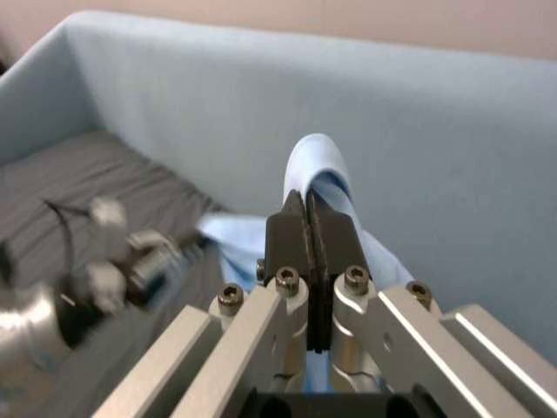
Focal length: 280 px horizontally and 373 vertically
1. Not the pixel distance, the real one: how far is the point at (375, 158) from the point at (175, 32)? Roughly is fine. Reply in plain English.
Straight-line distance, the point at (375, 158) to the point at (175, 32): 653 millimetres.
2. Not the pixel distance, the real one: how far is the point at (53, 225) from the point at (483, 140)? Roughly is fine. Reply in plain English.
Straight-line distance, the point at (53, 225) to the point at (483, 140): 1038 millimetres.
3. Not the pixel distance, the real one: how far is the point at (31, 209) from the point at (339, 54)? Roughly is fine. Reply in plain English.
Straight-line distance, the point at (31, 209) to the point at (339, 54): 971 millimetres.
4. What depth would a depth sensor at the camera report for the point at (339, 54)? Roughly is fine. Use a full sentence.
The point at (339, 54) lies at roughly 547 millimetres from the camera.
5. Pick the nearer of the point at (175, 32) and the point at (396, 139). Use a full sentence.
The point at (175, 32) and the point at (396, 139) differ in depth, and the closer of them is the point at (396, 139).
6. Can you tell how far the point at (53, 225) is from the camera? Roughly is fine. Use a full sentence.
Looking through the camera, the point at (53, 225) is about 814 millimetres away.
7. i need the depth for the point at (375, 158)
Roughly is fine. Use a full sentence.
Looking through the camera, the point at (375, 158) is about 530 millimetres away.
